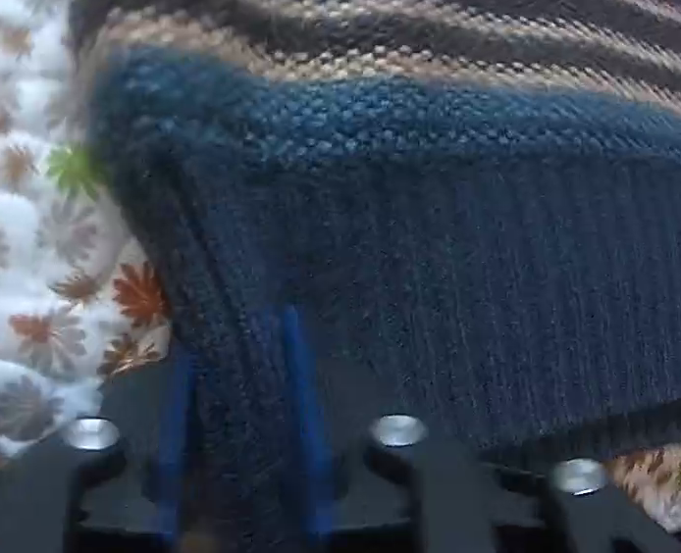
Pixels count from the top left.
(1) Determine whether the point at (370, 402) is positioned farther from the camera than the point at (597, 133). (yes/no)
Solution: No
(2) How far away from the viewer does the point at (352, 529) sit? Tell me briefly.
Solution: 0.070 m.
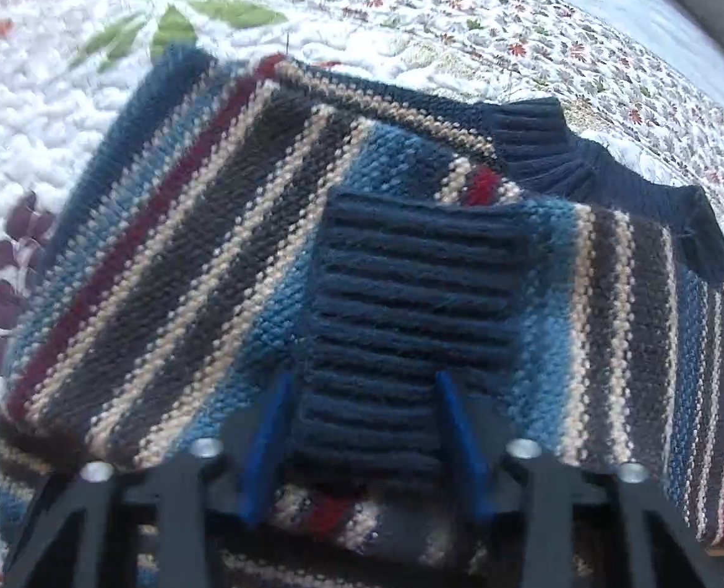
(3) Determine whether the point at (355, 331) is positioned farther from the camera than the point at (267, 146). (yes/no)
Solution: No
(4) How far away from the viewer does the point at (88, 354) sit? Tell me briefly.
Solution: 0.105 m.
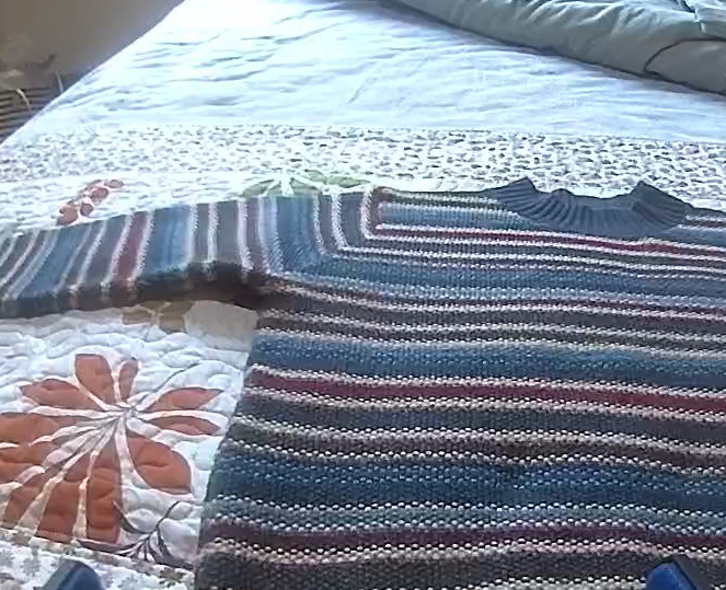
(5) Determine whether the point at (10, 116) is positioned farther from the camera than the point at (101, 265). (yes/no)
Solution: Yes
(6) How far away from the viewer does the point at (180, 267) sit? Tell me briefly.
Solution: 0.506 m.
